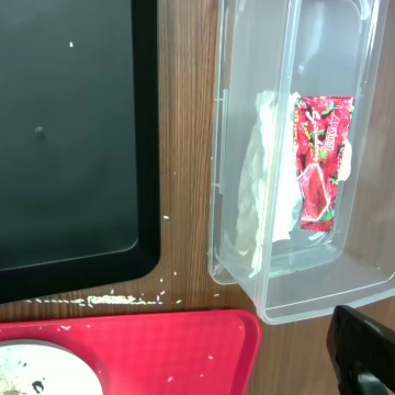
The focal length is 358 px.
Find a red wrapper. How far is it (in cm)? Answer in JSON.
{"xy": [317, 159], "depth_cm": 34.4}
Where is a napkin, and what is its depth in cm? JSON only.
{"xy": [262, 187], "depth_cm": 29.4}
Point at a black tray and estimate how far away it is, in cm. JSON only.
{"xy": [27, 132], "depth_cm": 29.4}
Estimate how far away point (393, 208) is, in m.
0.371
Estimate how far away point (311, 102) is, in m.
0.331
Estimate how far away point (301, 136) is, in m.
0.337
